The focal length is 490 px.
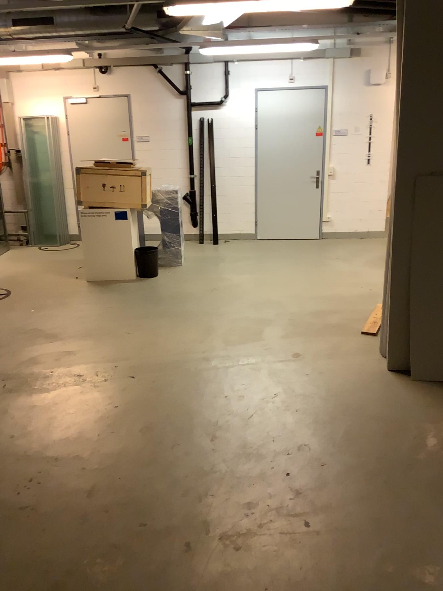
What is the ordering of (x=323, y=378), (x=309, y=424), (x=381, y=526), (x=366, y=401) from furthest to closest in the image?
(x=323, y=378)
(x=366, y=401)
(x=309, y=424)
(x=381, y=526)

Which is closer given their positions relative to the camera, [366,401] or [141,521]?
[141,521]

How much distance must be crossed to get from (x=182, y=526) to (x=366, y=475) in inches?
37.1

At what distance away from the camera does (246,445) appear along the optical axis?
271 centimetres

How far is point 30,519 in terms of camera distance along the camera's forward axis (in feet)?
7.33

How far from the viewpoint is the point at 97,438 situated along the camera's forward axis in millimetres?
2822

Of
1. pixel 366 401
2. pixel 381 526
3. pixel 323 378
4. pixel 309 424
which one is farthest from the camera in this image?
pixel 323 378

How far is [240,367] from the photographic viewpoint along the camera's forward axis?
366 centimetres

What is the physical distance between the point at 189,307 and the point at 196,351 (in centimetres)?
106

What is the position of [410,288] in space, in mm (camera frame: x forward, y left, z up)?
(3400, -1320, 3)

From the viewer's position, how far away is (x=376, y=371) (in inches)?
137

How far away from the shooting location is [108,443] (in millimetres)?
2775

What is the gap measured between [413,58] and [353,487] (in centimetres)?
264

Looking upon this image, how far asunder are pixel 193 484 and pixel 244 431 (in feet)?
1.73

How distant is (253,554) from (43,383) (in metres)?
2.06

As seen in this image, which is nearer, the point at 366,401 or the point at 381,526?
the point at 381,526

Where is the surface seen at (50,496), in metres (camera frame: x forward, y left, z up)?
(2.38, 0.82, -1.01)

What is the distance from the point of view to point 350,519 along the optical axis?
216cm

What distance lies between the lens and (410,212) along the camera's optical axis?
11.0 ft

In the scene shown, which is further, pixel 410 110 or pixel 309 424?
pixel 410 110

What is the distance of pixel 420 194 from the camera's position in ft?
10.9

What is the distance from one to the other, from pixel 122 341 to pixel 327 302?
2087 millimetres

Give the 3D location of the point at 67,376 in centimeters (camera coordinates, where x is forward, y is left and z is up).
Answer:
(357, 112, -64)
